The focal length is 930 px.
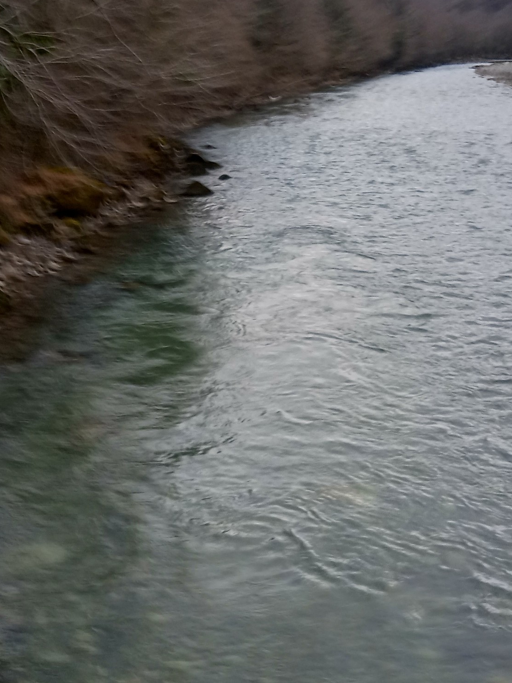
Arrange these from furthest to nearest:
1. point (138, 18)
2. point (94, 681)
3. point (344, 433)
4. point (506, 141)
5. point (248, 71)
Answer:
point (248, 71)
point (506, 141)
point (138, 18)
point (344, 433)
point (94, 681)

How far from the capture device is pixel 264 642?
521cm

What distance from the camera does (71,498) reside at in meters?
6.86

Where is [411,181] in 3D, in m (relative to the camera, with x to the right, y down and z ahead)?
(3.16, -3.27, 18.88)

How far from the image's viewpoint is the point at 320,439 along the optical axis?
7510 millimetres

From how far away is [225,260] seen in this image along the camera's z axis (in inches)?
530

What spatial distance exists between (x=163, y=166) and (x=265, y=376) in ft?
38.9

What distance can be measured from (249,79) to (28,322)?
2695 centimetres

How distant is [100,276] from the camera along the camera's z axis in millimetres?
12842

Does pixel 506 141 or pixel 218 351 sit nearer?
pixel 218 351

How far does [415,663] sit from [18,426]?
4360mm

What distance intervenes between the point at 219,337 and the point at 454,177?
10.6 metres

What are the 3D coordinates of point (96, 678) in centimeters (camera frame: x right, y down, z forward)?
(-84, 177, 497)

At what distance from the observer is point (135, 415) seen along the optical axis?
828 cm

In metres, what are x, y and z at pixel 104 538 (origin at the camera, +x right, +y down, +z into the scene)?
(-1.01, 1.32, 6.31)

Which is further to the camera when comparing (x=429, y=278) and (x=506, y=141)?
(x=506, y=141)

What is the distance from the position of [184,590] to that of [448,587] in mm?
1598

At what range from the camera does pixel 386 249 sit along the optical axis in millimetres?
13332

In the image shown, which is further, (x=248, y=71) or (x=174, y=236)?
(x=248, y=71)

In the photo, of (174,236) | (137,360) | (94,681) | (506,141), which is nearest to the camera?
(94,681)

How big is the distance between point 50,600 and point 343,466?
2.43 meters

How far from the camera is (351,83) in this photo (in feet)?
168

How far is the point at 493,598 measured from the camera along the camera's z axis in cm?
544
